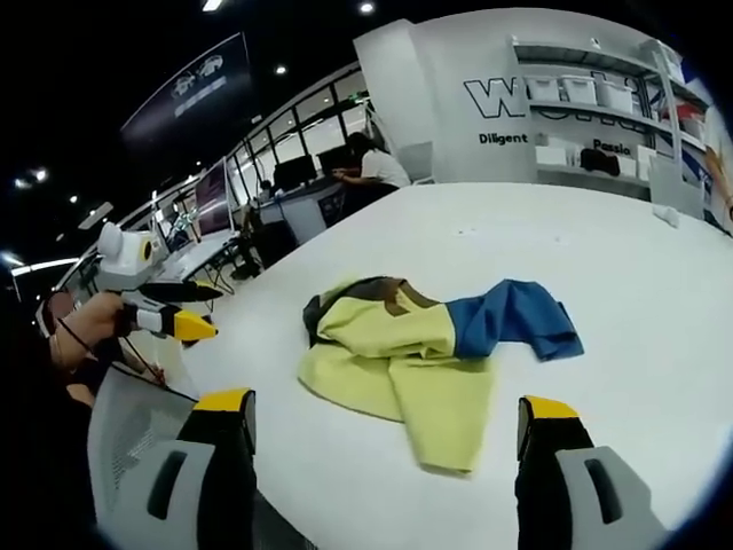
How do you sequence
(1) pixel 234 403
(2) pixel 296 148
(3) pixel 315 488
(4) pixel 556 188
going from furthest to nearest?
(2) pixel 296 148, (4) pixel 556 188, (3) pixel 315 488, (1) pixel 234 403

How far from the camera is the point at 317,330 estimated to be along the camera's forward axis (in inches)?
12.65

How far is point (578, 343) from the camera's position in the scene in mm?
209

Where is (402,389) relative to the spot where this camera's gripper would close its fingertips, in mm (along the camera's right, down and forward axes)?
(13, 52, 110)

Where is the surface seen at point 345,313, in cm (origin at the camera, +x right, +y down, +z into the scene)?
(-4.7, 3.7, 33.0)

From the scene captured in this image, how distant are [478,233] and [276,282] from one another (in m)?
0.498

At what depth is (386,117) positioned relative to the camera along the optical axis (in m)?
2.143

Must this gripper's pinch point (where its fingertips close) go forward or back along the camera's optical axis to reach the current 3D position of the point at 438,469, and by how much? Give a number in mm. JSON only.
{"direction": "forward", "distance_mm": 33}

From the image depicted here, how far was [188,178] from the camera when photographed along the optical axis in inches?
153.61

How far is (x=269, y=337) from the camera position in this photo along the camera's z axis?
380 mm

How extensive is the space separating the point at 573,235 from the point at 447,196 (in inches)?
20.41

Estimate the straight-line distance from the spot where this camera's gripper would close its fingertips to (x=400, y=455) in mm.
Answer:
111

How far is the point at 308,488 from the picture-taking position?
0.162 m

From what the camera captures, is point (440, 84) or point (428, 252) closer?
point (428, 252)

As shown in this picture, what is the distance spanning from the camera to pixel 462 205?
71.1cm

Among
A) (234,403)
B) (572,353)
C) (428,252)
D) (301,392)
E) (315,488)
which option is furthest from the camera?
(428,252)

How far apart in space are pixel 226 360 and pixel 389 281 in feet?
1.051

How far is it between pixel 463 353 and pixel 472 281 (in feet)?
0.561

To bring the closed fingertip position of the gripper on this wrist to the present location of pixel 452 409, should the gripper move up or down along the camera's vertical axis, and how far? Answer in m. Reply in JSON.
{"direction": "down", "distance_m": 0.062}

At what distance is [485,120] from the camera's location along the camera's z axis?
1.912 m

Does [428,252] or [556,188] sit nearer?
[428,252]

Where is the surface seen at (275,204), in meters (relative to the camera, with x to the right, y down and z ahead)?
(-1.163, -0.919, 2.414)

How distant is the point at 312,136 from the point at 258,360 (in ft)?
14.152

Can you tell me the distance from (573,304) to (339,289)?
1.155 feet

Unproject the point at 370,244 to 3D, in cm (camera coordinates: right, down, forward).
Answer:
(-2.3, -10.6, 60.4)

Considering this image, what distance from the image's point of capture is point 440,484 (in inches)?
5.81

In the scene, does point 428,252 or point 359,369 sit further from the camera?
point 428,252
